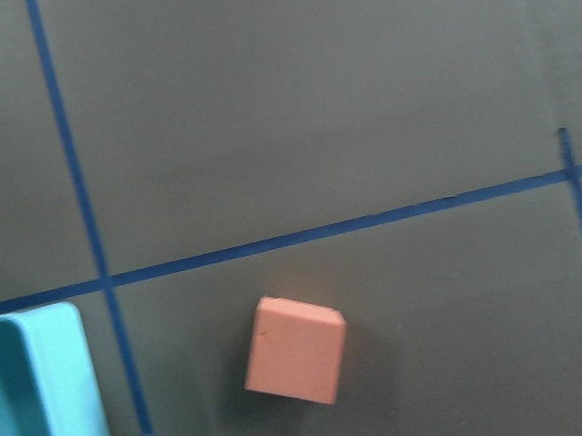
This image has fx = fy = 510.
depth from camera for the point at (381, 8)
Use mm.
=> 429 millimeters.
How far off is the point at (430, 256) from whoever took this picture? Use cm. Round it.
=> 43 centimeters.
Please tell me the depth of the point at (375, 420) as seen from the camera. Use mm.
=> 430 millimeters.
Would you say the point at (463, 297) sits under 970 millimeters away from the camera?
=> Yes.
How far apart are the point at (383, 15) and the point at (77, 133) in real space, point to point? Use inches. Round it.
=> 11 inches.
